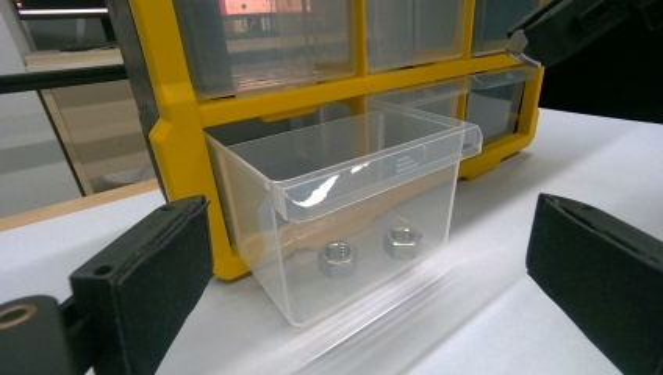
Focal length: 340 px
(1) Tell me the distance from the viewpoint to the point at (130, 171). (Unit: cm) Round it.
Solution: 119
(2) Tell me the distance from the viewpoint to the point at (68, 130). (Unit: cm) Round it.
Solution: 106
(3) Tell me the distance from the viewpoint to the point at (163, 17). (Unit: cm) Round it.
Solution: 16
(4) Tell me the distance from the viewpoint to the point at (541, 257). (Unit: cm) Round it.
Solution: 8
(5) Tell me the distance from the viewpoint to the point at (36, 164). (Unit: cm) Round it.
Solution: 105
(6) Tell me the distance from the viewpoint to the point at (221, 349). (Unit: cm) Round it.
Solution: 18
